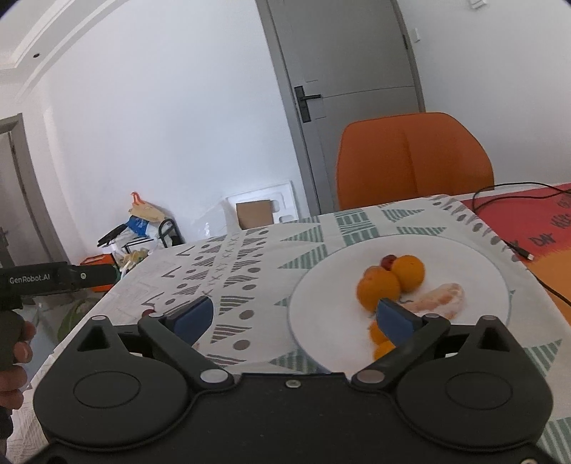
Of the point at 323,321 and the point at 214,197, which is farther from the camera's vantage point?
the point at 214,197

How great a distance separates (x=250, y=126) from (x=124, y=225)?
1266mm

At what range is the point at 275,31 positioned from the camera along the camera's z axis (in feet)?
4.247

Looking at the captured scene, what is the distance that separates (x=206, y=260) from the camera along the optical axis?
0.470 metres

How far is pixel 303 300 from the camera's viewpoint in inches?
10.04

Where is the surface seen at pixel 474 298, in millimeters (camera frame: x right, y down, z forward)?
(169, 58, 204)

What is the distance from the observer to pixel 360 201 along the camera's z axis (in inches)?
26.48

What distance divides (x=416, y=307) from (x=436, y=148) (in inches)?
24.90

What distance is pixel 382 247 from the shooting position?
30.6 cm

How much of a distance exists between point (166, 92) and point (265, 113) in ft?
2.407

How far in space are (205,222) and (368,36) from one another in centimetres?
160.6

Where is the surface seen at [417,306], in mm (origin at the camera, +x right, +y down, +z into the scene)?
(112, 64, 219)

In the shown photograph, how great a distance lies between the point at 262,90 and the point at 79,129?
1.657 meters

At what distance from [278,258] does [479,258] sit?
0.279 metres

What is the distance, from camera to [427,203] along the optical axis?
45.6 cm

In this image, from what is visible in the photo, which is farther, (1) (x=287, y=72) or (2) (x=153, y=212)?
(2) (x=153, y=212)

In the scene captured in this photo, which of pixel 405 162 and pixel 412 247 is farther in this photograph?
pixel 405 162

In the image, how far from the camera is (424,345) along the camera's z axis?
2.67 inches

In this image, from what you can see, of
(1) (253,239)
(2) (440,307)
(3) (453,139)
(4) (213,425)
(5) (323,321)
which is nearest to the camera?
(4) (213,425)

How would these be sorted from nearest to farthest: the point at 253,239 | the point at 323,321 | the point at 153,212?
the point at 323,321 → the point at 253,239 → the point at 153,212

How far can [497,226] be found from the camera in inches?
13.17

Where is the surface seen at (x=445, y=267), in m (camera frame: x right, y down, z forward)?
(0.164, 0.033, 0.254)

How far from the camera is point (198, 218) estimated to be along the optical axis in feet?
6.160
